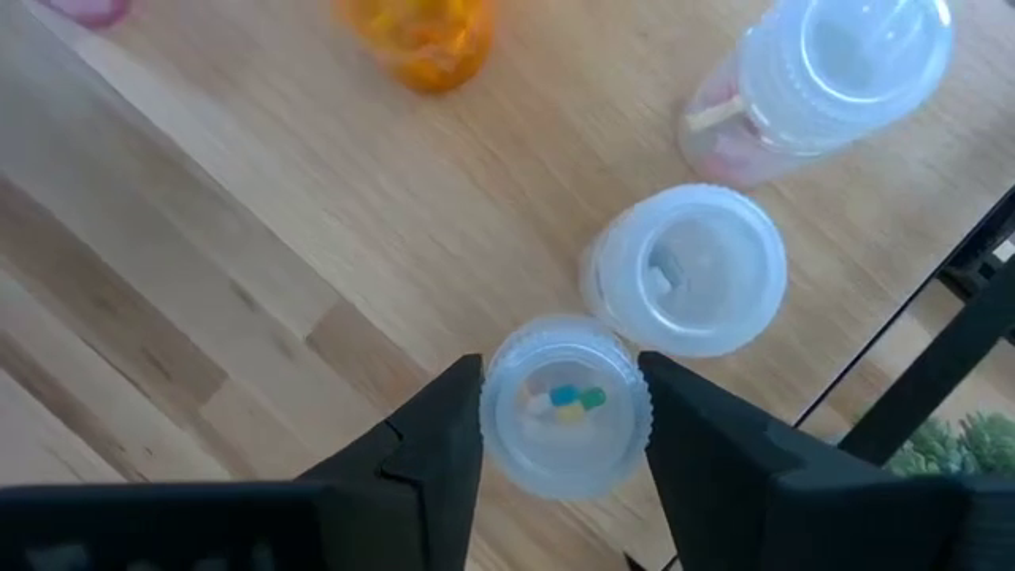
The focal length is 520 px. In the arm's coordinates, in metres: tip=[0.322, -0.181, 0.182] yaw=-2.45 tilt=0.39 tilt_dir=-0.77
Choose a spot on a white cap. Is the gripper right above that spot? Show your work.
White cap: at (565, 405)
Spot straight below the gripper: (567, 374)
Gap right in the picture ≈ -0.002 m
Gap up in the picture ≈ -0.004 m
Picture right, in the arm's axes = (cos(yaw), sin(yaw)) = (cos(-2.45), sin(-2.45)) = (-0.770, -0.638)
Picture up, in the arm's axes = (-sin(yaw), cos(yaw)) = (0.638, -0.770)
Move = gap right · picture right + gap up · picture up = -0.002 · (-0.770, -0.638) + (-0.004) · (0.638, -0.770) = (-0.001, 0.004) m
Target = tip + move = (0.322, -0.181) + (-0.001, 0.004) = (0.321, -0.177) m
Distance to move = √((-0.001)² + 0.004²) = 0.004 m
Lined up (within 0.02 m)? 0.004 < 0.02, so yes
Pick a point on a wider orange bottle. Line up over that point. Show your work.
Wider orange bottle: at (428, 37)
Spot straight below the gripper: (567, 374)
Gap right in the picture ≈ -0.036 m
Gap up in the picture ≈ 0.085 m
Picture right, in the arm's axes = (cos(yaw), sin(yaw)) = (cos(-2.45), sin(-2.45)) = (-0.770, -0.638)
Picture up, in the arm's axes = (-sin(yaw), cos(yaw)) = (0.638, -0.770)
Move = gap right · picture right + gap up · picture up = -0.036 · (-0.770, -0.638) + 0.085 · (0.638, -0.770) = (0.082, -0.042) m
Target = tip + move = (0.322, -0.181) + (0.082, -0.042) = (0.404, -0.223) m
Distance to move = √(0.082² + (-0.042)²) = 0.092 m
Already lined up (within 0.02 m)? 0.092 ≥ 0.02, so no
